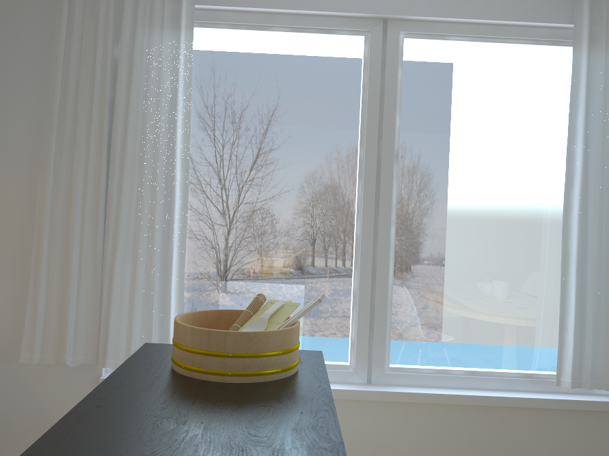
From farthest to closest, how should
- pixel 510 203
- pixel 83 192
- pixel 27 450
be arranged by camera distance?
pixel 510 203 > pixel 83 192 > pixel 27 450

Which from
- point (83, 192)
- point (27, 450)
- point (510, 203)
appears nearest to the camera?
point (27, 450)

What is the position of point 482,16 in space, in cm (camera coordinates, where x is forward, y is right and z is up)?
(310, 92, 110)

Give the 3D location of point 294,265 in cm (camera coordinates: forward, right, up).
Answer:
(320, -5, -19)

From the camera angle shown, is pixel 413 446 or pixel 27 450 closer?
pixel 27 450

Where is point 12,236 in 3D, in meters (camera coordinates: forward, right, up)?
(3.06, -1.48, -0.04)

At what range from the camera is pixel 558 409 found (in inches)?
124

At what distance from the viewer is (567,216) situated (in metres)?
3.11

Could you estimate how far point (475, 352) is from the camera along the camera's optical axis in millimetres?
3230

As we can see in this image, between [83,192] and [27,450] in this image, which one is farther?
[83,192]

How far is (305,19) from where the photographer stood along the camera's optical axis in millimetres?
3133

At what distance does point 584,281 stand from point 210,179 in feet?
6.49

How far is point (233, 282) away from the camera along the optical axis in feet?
10.5

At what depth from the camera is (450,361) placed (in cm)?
323

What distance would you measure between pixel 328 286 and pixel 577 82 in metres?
1.66

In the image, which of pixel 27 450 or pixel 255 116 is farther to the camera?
pixel 255 116

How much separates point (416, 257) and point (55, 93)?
79.7 inches

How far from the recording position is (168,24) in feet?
9.85

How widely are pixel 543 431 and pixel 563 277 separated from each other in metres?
0.79

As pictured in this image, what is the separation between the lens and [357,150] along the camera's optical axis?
3191 mm

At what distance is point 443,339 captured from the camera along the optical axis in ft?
10.6

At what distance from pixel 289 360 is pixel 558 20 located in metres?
2.42

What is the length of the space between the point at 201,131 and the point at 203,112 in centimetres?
10
